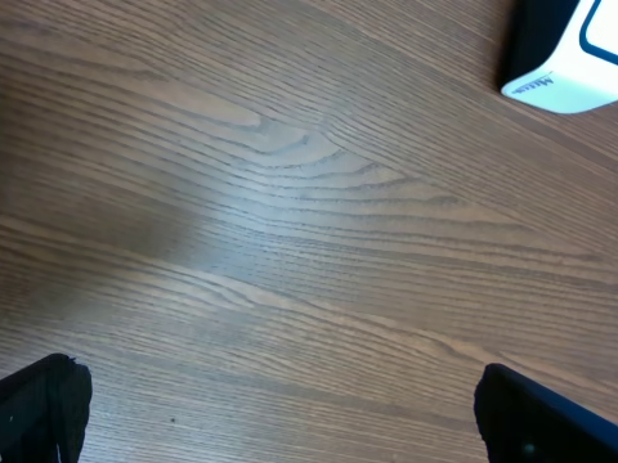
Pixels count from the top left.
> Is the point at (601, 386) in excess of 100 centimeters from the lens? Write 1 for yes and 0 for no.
0
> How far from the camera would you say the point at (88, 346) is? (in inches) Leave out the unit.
11.1
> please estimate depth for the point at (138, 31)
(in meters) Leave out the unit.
0.270
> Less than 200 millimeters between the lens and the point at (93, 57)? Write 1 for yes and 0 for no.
0
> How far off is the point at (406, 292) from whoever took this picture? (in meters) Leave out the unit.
0.367
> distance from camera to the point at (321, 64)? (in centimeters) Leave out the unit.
31.6
